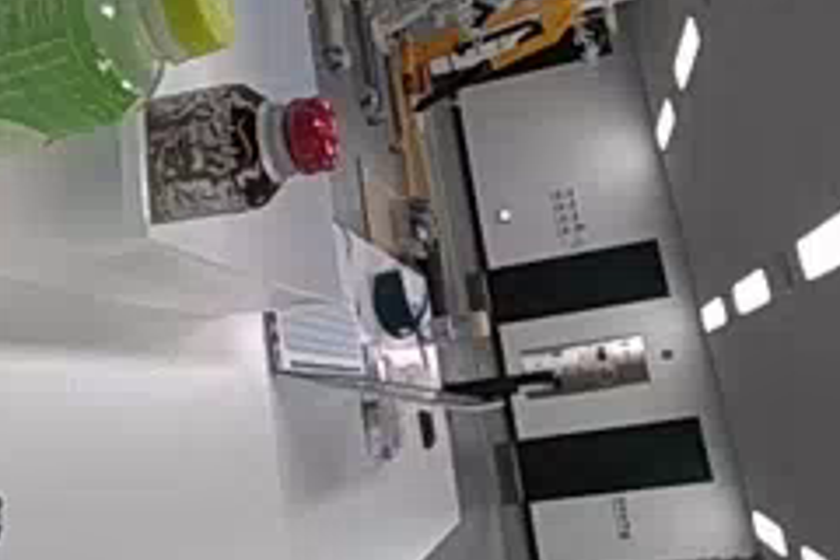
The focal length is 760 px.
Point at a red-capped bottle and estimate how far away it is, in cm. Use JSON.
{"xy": [232, 141], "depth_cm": 35.8}
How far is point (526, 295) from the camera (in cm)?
896.5
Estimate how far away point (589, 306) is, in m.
8.747
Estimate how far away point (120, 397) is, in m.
0.414
